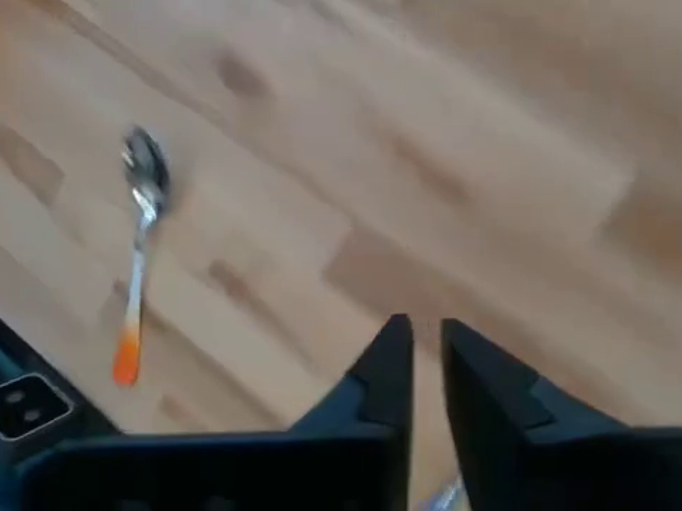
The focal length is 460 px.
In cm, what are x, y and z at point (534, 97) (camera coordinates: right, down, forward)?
(9.2, -7.5, 20.8)

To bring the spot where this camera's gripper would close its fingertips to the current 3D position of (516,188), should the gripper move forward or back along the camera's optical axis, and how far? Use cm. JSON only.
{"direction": "forward", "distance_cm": 10.9}

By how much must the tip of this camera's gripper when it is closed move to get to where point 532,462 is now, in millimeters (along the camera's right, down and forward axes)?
(0, 6, -54)

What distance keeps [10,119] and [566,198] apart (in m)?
0.377

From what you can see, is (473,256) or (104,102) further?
(104,102)

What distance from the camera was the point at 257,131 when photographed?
0.272 meters

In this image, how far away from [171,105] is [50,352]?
0.694ft

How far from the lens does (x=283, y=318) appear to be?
279 millimetres

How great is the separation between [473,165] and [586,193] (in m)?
0.055

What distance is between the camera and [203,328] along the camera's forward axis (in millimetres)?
304

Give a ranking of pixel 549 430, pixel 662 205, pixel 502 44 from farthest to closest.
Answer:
1. pixel 502 44
2. pixel 662 205
3. pixel 549 430

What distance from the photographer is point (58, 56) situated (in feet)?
1.074

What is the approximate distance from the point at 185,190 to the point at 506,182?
0.637 feet

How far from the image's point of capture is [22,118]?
0.348m

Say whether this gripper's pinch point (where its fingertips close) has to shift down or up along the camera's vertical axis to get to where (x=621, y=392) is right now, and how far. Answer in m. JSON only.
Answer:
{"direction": "down", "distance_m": 0.047}

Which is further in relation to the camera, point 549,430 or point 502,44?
point 502,44

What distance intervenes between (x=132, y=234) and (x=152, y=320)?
0.058 meters

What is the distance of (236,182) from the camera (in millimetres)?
282

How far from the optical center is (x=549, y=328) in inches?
8.54

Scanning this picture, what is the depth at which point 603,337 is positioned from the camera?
207 mm

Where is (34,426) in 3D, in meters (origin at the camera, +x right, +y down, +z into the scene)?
(-0.197, 0.111, 0.320)

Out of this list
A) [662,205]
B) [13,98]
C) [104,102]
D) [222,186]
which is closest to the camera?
[662,205]

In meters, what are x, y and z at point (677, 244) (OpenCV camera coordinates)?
(0.151, -0.005, 0.190)

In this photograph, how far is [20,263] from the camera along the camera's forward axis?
0.367m

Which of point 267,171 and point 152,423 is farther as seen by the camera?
point 152,423

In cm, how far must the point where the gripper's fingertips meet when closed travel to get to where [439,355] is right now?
14.4

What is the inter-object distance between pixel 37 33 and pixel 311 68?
21.0cm
